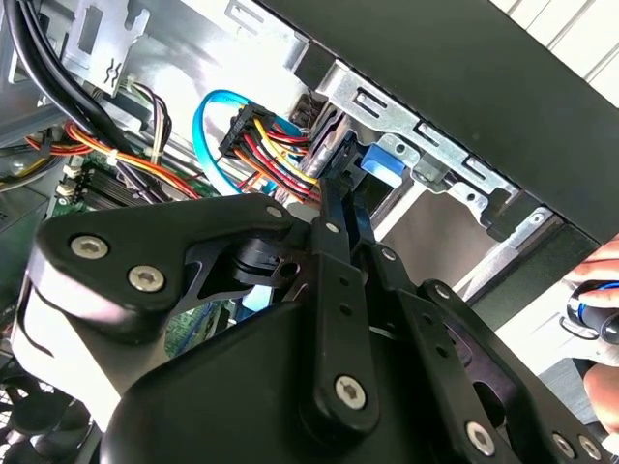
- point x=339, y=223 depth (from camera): 12.6 cm
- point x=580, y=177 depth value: 13.1 cm
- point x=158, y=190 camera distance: 25.4 cm
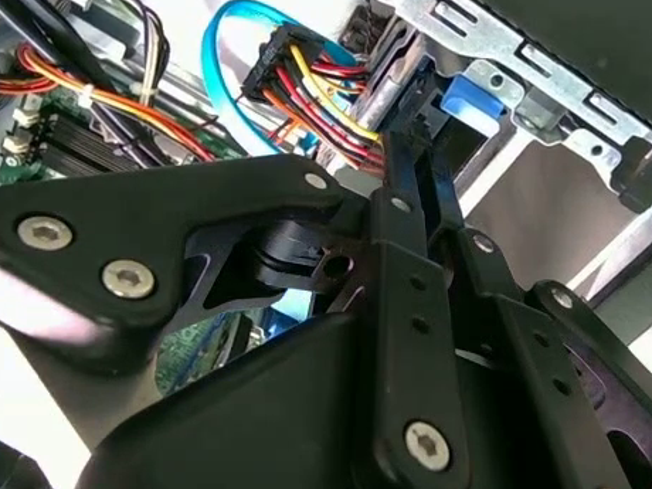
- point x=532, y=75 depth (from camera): 13.3 cm
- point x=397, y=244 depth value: 10.5 cm
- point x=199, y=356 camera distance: 40.7 cm
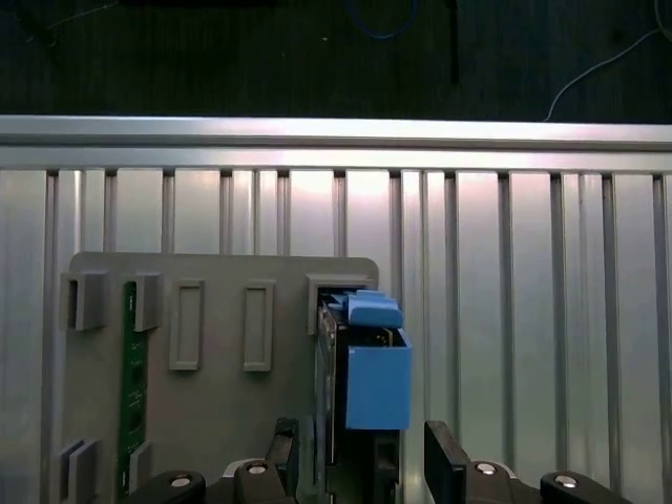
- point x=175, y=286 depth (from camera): 26.8 cm
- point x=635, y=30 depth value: 118.9 cm
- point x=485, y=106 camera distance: 114.1 cm
